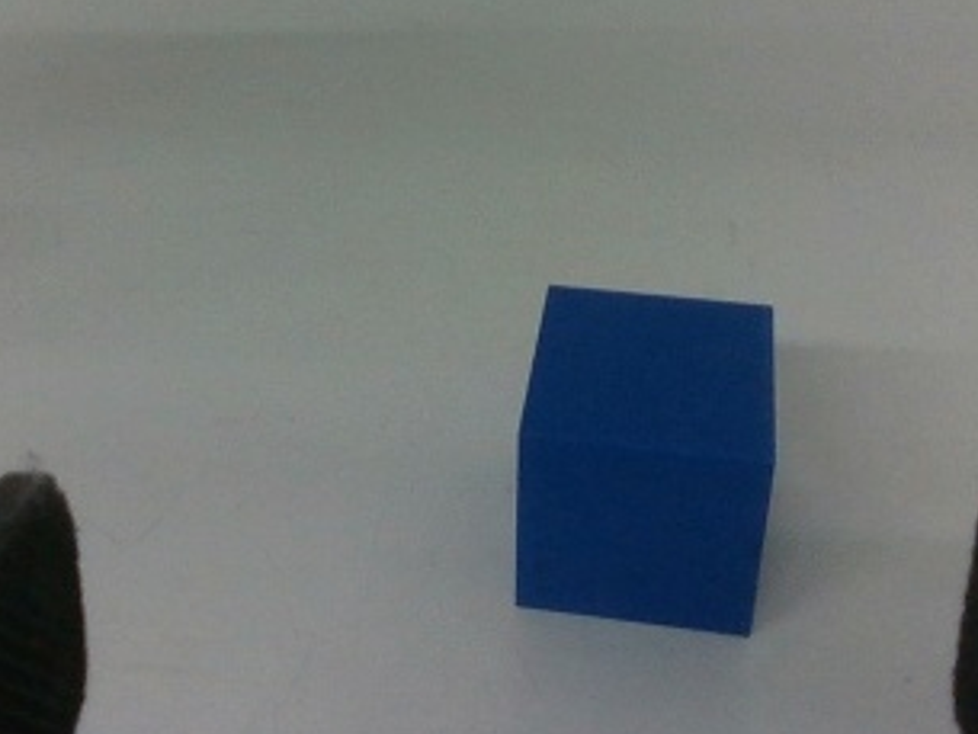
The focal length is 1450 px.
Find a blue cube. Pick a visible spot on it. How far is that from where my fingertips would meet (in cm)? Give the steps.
Where the fingertips would meet: at (527, 582), depth ≈ 11.9 cm
Blue cube: at (646, 463), depth ≈ 27.8 cm
Forward = object depth − fingertip depth = 27.8 − 11.9 = 15.9 cm
Right of the fingertips ≈ 3.2 cm
Down from the fingertips ≈ 2.0 cm
Straight-line distance = √(forward² + right² + down²) = √(15.9² + 3.2² + 2.0²) = 16.3 cm
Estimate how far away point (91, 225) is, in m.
0.434
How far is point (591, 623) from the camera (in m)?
0.311
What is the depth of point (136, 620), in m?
0.311
